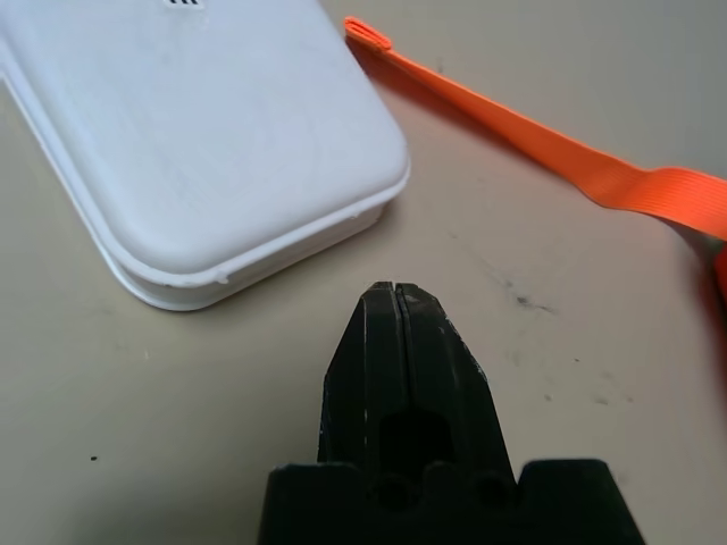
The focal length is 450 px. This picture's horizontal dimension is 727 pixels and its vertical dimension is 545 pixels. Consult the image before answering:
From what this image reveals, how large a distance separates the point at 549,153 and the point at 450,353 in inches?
5.20

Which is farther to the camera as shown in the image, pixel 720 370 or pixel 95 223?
pixel 720 370

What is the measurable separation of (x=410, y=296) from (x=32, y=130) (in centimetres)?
10.3

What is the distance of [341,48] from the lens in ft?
0.46

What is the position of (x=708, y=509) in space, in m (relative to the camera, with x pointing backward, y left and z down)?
(-0.162, -0.128, 0.087)

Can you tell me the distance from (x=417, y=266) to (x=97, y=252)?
92 mm

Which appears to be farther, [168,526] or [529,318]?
[529,318]

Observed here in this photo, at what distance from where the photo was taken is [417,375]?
0.286 feet

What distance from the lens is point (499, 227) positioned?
0.559 ft

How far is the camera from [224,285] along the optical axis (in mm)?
109

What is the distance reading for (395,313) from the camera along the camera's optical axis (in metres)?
0.10

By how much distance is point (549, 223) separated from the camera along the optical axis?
0.599 feet

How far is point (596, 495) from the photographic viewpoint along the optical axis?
62 mm

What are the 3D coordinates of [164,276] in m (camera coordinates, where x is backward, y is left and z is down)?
(-0.099, 0.043, 0.001)

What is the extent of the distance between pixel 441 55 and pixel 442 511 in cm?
17.9

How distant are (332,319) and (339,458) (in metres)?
0.06

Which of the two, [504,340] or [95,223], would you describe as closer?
[95,223]

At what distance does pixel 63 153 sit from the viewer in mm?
104

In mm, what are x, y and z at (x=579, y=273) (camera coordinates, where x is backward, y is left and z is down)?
(-179, -90, 1)

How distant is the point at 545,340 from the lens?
0.525ft
